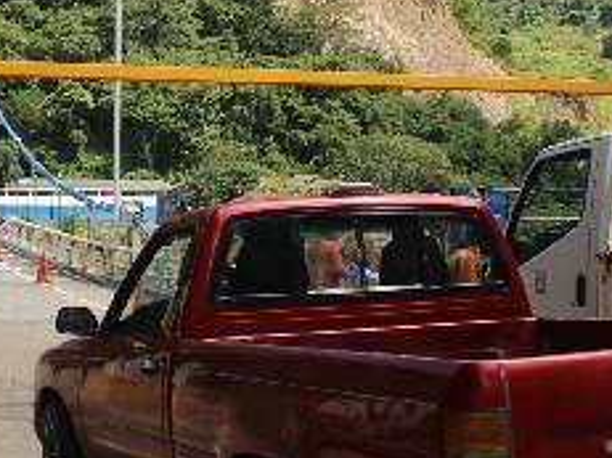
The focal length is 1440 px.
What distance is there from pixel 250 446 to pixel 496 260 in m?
2.10

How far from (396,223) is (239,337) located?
0.98 m

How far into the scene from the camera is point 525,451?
3.89 meters

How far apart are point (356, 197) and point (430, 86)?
13.9ft

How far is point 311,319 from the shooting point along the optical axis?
6.13m

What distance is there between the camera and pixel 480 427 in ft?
12.7

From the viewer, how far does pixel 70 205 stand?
74.6 meters

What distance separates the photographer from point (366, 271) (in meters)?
6.38

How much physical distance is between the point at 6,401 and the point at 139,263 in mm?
6184

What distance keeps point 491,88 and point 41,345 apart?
26.0 ft

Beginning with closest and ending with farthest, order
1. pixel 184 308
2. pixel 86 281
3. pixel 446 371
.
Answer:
pixel 446 371
pixel 184 308
pixel 86 281

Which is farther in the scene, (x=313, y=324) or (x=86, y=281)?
(x=86, y=281)

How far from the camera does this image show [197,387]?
17.7ft

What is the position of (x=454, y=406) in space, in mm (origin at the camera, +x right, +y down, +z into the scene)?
(388, 469, 3886)

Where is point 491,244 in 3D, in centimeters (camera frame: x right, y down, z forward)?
(83, 7, 661)

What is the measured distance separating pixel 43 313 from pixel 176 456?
18.0 metres

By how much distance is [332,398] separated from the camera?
4374 mm

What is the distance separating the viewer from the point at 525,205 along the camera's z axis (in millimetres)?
10743

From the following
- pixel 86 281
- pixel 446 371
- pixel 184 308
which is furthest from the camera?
pixel 86 281

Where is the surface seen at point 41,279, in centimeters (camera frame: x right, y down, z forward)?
(-572, 109, 3087)

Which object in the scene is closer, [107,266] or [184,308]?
[184,308]

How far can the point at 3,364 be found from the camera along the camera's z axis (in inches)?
613

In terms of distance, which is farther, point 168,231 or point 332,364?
point 168,231
